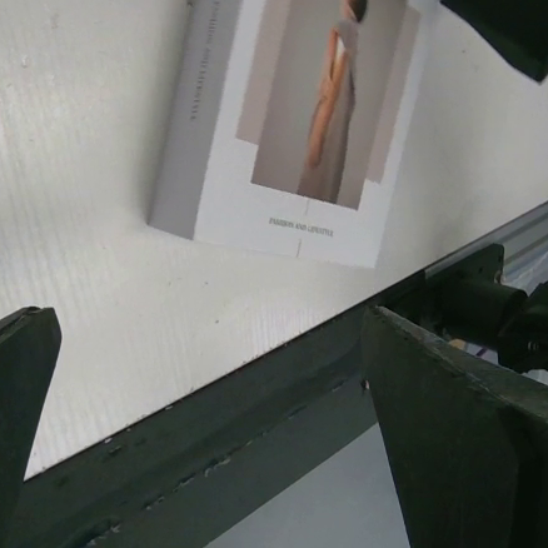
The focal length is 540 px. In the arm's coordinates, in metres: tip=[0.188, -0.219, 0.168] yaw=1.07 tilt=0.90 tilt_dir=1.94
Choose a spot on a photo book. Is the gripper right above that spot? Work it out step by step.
Photo book: at (308, 34)
Where the gripper would land: (16, 235)
Gap right in the image ≈ 0.151 m
Gap up in the image ≈ 0.102 m
Image right, in the arm's axes = (cos(yaw), sin(yaw)) = (cos(1.07), sin(1.07)) = (0.480, 0.877)
Image up, in the arm's axes = (-sin(yaw), cos(yaw)) = (-0.877, 0.480)
Move = gap right × image right + gap up × image up = 0.151 × (0.480, 0.877) + 0.102 × (-0.877, 0.480) = (-0.017, 0.181) m
Goal = tip + move = (0.188, -0.219) + (-0.017, 0.181) = (0.171, -0.038) m
Length of the move = √((-0.017)² + 0.181²) = 0.182 m
Lined up (within 0.02 m)? 0.182 ≥ 0.02, so no
